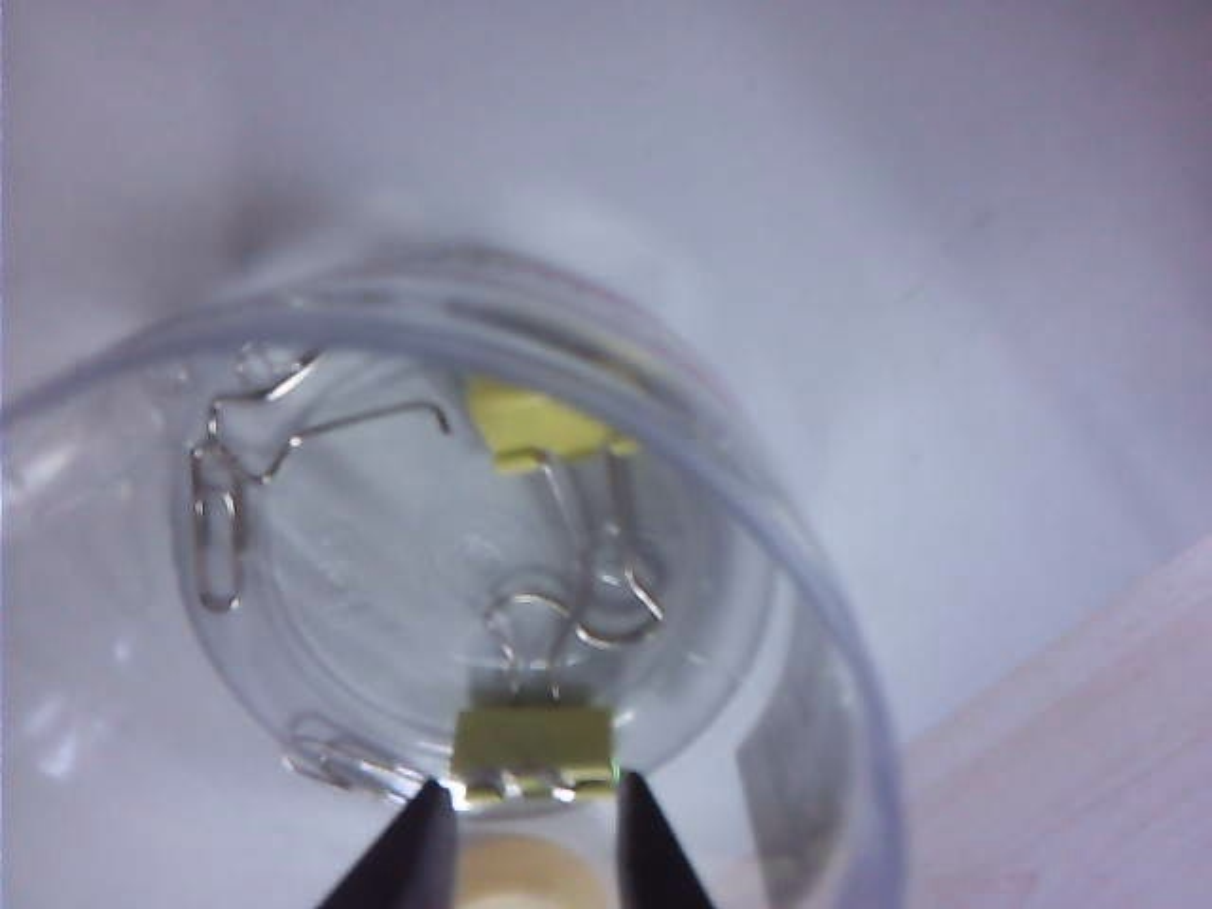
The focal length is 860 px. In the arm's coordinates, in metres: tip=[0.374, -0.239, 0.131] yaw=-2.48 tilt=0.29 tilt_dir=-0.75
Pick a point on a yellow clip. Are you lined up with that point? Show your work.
Yellow clip: at (534, 752)
Spot straight below the gripper: (580, 621)
Offset right in the image ≈ -0.007 m
Offset up in the image ≈ -0.020 m
Image right, in the arm's axes = (cos(yaw), sin(yaw)) = (cos(-2.48), sin(-2.48)) = (-0.789, -0.614)
Image up, in the arm's axes = (-sin(yaw), cos(yaw)) = (0.614, -0.789)
Move = offset right × image right + offset up × image up = -0.007 × (-0.789, -0.614) + (-0.020) × (0.614, -0.789) = (-0.007, 0.020) m
New position = tip + move = (0.374, -0.239) + (-0.007, 0.020) = (0.367, -0.219) m
Distance to move = √((-0.007)² + 0.020²) = 0.021 m
Lined up (within 0.02 m)? 0.021 ≥ 0.02, so no
